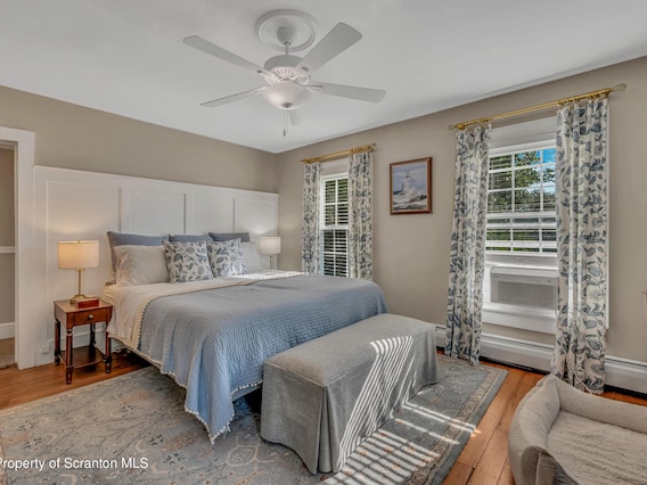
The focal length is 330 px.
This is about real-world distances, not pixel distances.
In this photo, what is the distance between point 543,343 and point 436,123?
242 cm

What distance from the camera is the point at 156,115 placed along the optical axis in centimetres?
364

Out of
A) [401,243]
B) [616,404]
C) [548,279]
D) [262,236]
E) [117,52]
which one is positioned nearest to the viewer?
[616,404]

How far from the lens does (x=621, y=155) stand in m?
2.66

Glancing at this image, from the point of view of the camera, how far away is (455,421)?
7.31 ft

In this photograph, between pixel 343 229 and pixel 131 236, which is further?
pixel 343 229

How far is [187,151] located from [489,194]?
362 centimetres

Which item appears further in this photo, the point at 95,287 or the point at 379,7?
the point at 95,287

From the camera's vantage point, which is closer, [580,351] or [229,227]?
[580,351]

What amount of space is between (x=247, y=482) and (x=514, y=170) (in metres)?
3.31

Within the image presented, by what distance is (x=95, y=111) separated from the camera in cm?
343

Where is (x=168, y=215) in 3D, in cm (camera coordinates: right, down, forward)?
(-190, -33, 394)

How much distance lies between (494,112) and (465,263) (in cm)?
151

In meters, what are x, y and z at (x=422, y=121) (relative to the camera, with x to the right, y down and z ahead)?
(1.11, -1.38, 3.75)

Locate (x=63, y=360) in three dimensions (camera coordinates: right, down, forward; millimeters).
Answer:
(-2421, 1095, 2972)

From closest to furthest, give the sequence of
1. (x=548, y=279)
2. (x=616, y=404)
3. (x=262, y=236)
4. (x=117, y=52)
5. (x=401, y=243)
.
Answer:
(x=616, y=404) < (x=117, y=52) < (x=548, y=279) < (x=401, y=243) < (x=262, y=236)

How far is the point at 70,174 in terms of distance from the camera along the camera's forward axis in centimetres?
318

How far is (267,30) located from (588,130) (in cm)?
260

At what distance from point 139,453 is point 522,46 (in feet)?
11.9

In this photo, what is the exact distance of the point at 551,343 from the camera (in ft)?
9.89

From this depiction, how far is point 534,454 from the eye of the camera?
1.25 metres

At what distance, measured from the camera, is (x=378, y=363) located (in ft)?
6.96

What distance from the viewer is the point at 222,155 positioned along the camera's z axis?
4639mm
